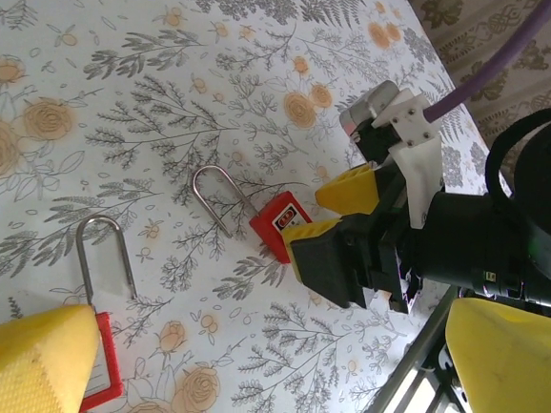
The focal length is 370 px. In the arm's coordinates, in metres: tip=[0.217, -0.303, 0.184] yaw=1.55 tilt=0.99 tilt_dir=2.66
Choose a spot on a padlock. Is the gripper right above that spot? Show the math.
Padlock: at (114, 391)
Going straight down, the gripper lands at: (116, 332)
Offset right in the picture ≈ -0.001 m
Offset up in the picture ≈ -0.029 m
Picture right, in the arm's axes = (cos(yaw), sin(yaw)) = (cos(1.55), sin(1.55)) = (0.021, 1.000)
Picture up, in the arm's axes = (-sin(yaw), cos(yaw)) = (-1.000, 0.021)
Move = offset right · picture right + offset up · picture up = -0.001 · (0.021, 1.000) + (-0.029) · (-1.000, 0.021) = (0.029, -0.002) m
Target = tip + move = (0.217, -0.303) + (0.029, -0.002) = (0.246, -0.305) m
Distance to move = √(0.029² + (-0.002)²) = 0.029 m
Lined up (within 0.02 m)? 0.029 ≥ 0.02, so no
